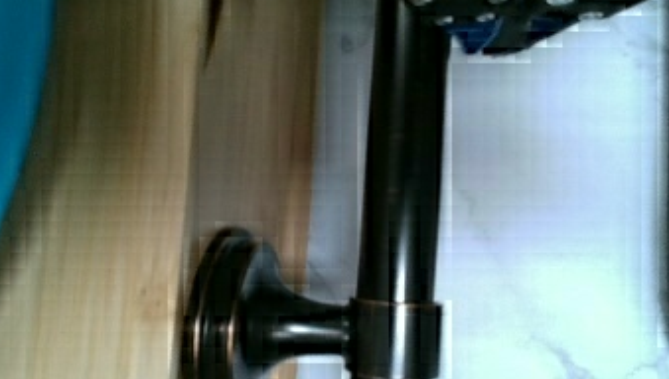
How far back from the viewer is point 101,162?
0.409ft

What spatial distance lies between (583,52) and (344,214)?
0.115m

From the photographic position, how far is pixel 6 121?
3.96 inches

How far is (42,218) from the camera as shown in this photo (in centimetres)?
12.6

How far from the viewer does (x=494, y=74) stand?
0.800ft

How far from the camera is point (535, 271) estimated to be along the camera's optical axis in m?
0.233

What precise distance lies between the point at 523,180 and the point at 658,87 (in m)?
0.062

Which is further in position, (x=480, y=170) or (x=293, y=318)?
(x=480, y=170)

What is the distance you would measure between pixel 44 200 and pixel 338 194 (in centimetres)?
13.6

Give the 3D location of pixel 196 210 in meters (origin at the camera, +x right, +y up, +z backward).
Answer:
(-0.029, -0.004, -0.129)

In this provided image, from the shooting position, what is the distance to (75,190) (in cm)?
12.5

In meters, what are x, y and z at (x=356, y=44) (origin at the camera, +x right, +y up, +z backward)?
(0.009, 0.060, -0.252)

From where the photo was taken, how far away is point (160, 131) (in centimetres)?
12.3

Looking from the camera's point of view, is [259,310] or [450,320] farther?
[450,320]

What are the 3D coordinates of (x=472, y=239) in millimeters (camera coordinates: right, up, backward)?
(55, -20, -238)

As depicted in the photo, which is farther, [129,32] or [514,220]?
[514,220]

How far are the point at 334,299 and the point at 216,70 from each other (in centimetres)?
13.2

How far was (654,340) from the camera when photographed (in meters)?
0.224

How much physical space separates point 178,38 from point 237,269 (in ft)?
0.168

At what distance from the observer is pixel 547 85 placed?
9.44 inches

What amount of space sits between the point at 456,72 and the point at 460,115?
18 millimetres
